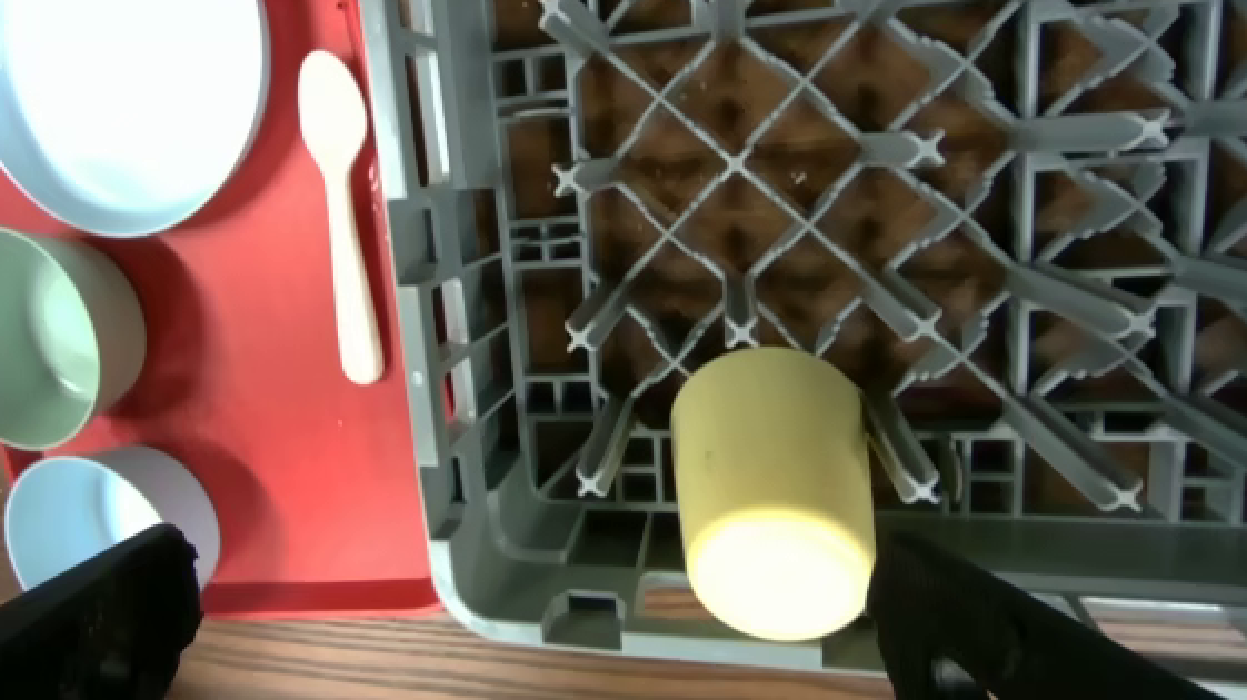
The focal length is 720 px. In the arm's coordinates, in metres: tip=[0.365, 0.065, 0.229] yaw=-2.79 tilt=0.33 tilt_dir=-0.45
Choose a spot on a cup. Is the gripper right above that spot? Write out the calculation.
Cup: pixel (32, 314)
Spot straight below the gripper: (658, 279)
Error right in the image ≈ -0.358 m
Error up in the image ≈ -0.038 m
Image right, in the arm's axes = (cos(yaw), sin(yaw)) = (cos(-2.79), sin(-2.79)) = (-0.939, -0.344)
Image up, in the arm's axes = (-sin(yaw), cos(yaw)) = (0.344, -0.939)
Move = error right * image right + error up * image up = -0.358 * (-0.939, -0.344) + (-0.038) * (0.344, -0.939) = (0.323, 0.159) m
Target = tip + move = (0.365, 0.065) + (0.323, 0.159) = (0.688, 0.224) m
Distance to move = sqrt(0.323^2 + 0.159^2) = 0.360 m
Lined up (within 0.02 m)? 0.360 >= 0.02, so no
